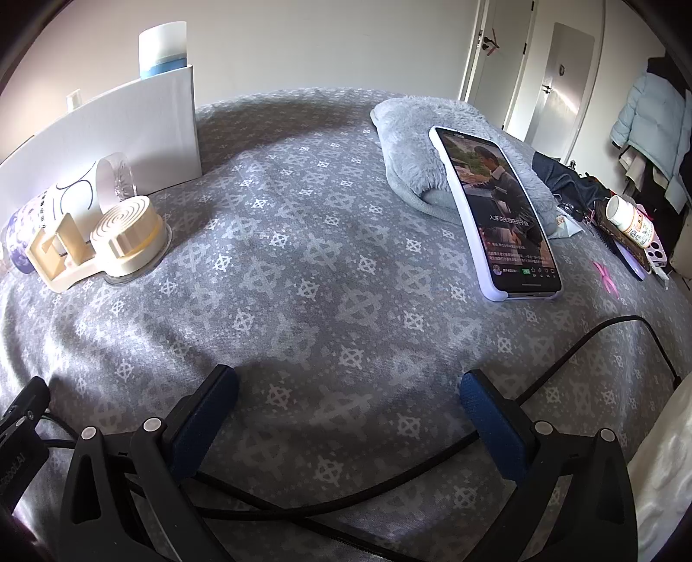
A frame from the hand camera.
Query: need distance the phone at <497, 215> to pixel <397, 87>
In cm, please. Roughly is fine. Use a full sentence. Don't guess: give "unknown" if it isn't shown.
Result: A straight line from the phone at <497, 215> to pixel <397, 87> would be 144 centimetres long.
